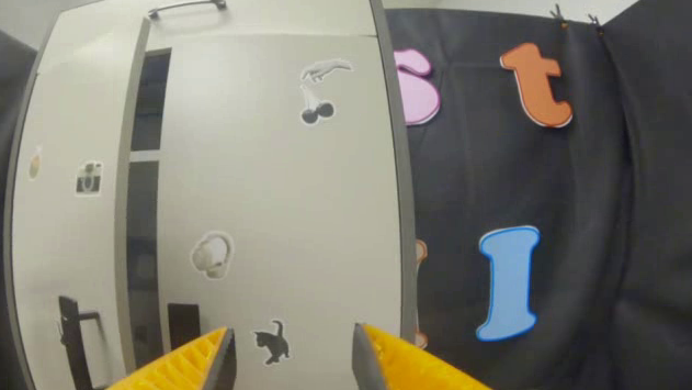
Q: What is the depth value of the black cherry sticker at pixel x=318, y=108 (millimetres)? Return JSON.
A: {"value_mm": 371}
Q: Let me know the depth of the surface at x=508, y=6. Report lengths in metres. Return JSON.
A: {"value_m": 1.265}
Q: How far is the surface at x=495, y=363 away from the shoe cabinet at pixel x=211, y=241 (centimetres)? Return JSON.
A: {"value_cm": 74.4}
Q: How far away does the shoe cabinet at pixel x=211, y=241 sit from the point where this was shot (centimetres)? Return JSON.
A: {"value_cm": 34.0}
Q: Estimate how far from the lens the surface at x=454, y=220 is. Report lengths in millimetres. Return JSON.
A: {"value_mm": 753}
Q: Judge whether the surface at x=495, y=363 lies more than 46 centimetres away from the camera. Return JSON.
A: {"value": true}
